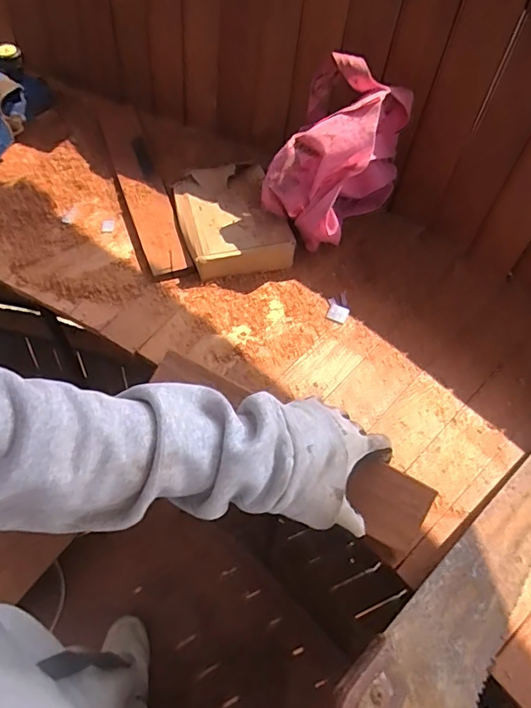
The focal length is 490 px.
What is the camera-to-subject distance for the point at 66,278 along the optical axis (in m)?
0.625

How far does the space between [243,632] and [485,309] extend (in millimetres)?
914

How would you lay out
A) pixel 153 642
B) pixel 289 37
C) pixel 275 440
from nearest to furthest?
pixel 275 440
pixel 289 37
pixel 153 642

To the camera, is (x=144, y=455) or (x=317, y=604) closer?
(x=144, y=455)

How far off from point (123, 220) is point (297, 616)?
0.948 meters

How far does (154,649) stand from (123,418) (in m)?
0.993

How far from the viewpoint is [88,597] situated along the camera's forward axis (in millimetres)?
1163

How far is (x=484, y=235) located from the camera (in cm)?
67.6

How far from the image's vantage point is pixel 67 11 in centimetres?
104.1

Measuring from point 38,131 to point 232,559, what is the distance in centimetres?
99.8

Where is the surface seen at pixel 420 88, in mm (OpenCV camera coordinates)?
(197, -336, 626)

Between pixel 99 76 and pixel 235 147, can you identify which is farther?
pixel 99 76

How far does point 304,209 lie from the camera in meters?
0.604

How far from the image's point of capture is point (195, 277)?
0.630 m

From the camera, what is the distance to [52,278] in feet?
2.046

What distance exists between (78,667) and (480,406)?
0.505 m

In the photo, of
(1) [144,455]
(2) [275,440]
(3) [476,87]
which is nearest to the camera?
(1) [144,455]

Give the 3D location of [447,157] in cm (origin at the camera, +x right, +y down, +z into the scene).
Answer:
(24.5, -26.5, 66.6)

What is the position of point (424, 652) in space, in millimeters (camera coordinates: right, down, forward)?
(125, 233, 386)

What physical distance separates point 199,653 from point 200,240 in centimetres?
94.9

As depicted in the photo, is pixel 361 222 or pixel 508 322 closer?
pixel 508 322

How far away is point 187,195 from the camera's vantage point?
0.696 metres

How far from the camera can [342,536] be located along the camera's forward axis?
1227 mm
